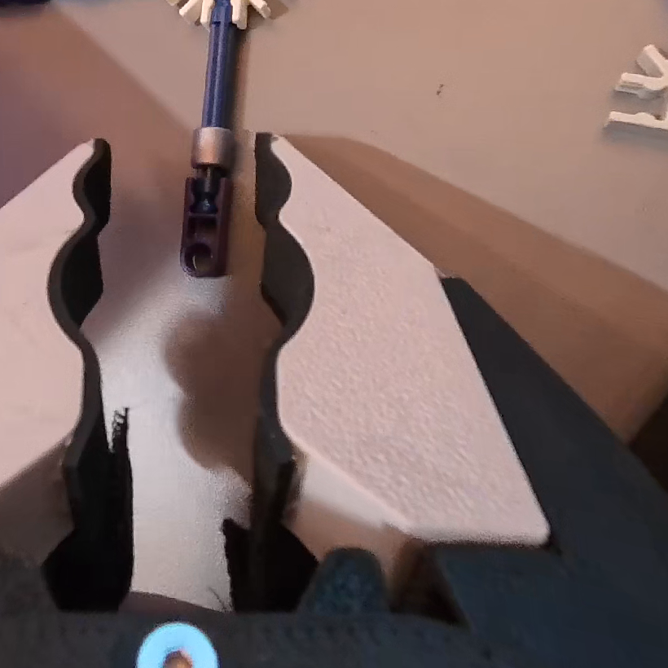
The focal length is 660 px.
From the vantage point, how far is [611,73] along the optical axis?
13.9 centimetres

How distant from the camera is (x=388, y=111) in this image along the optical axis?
14.6 centimetres

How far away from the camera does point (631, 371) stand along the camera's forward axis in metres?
0.14

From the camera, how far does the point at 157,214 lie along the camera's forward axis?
155 millimetres
